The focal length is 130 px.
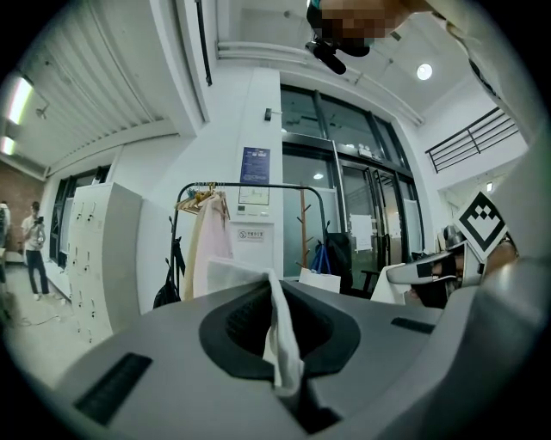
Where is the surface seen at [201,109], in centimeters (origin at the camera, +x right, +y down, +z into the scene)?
(-88.2, -130.8, 118.2)

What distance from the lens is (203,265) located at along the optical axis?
0.52 m

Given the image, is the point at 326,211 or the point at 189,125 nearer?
the point at 189,125

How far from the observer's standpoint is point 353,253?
1.72 metres

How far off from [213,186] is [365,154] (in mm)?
2596

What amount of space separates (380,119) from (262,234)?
15.485ft

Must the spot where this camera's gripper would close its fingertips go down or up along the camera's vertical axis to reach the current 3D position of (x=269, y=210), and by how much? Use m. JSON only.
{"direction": "up", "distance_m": 0.118}

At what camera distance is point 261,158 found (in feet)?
4.47

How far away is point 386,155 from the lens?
2.38 metres

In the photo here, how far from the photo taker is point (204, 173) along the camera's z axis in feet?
4.09

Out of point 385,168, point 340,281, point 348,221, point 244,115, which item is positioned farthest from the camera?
point 385,168

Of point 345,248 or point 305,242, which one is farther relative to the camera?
point 345,248

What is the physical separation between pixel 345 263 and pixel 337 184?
145.5cm

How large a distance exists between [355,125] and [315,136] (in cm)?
145.4

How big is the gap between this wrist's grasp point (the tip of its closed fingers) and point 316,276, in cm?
74.8

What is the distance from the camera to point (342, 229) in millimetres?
1731

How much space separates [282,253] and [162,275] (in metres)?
1.24

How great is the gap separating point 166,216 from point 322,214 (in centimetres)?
145.7

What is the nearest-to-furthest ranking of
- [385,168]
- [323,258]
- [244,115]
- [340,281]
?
[340,281] → [323,258] → [244,115] → [385,168]

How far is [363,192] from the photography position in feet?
6.51

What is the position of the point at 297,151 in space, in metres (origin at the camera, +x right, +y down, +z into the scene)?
(0.372, -1.058, 1.943)

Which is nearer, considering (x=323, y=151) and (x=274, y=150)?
(x=274, y=150)

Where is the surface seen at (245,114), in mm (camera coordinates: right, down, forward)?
(-381, -1386, 1467)

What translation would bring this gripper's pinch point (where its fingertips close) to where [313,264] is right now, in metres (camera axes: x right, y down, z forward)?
(0.272, 0.278, 0.762)

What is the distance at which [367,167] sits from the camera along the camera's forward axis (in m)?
2.06

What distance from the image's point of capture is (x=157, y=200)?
3.662ft

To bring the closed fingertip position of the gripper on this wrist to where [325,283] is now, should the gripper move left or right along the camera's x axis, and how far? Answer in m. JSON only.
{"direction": "right", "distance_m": 0.291}
